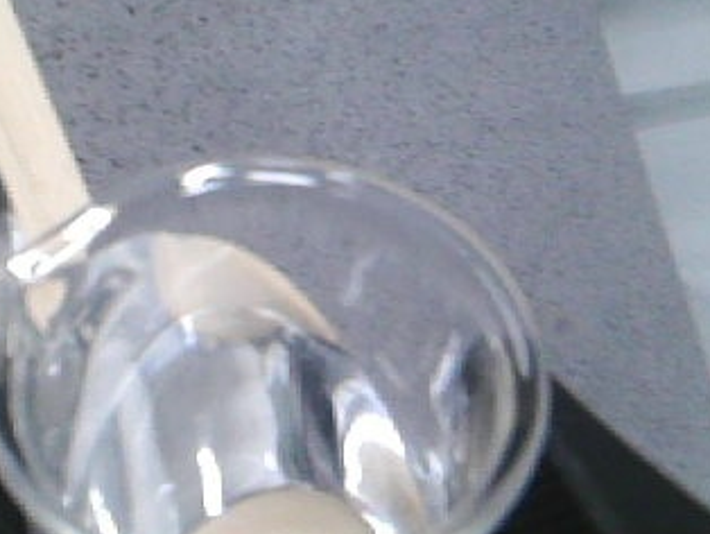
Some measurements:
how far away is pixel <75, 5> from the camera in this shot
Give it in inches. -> roughly 12.8 in
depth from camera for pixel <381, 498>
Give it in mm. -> roughly 115 mm
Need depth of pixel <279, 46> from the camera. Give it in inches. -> roughly 15.3 in
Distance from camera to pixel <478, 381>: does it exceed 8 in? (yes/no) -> no
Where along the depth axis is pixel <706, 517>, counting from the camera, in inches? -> roughly 3.4 in
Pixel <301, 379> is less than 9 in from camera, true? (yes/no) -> yes
